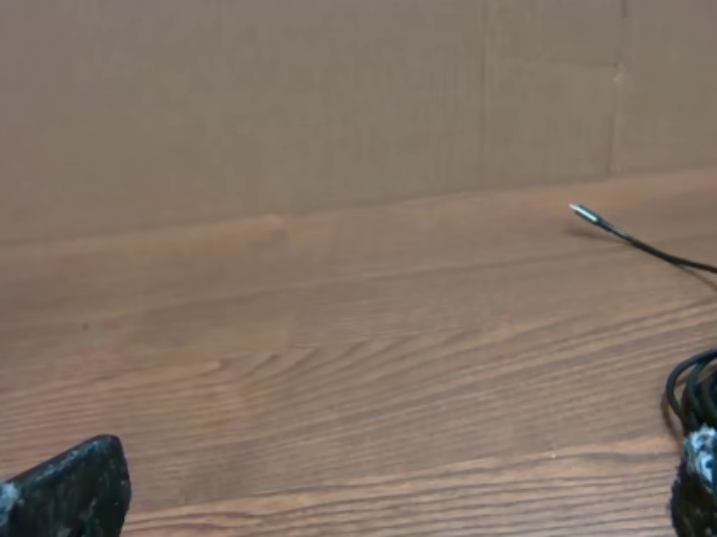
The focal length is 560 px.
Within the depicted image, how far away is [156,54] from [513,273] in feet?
1.296

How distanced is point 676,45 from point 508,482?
20.09 inches

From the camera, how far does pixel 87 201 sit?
0.622m

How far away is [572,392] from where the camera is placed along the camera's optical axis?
1.102 feet

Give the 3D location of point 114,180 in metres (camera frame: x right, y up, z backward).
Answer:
(-0.253, 0.092, -0.612)

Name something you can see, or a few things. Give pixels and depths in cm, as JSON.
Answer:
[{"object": "brown cardboard wall", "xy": [285, 82], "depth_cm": 56.9}]

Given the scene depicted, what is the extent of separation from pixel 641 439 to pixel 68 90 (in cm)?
58.0

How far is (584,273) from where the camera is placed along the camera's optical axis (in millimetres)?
452

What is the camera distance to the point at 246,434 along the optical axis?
1.126 ft

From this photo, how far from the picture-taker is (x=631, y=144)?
60.9 cm

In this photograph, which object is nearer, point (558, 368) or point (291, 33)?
point (558, 368)

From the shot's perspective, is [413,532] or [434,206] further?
[434,206]

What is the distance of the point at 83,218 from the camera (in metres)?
0.632

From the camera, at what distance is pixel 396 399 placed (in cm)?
35.2

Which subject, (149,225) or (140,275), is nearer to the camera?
(140,275)

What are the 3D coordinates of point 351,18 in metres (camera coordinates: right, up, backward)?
(-0.005, 0.240, -0.542)

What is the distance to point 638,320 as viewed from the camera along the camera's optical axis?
38.8 cm

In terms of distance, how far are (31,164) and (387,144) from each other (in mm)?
365
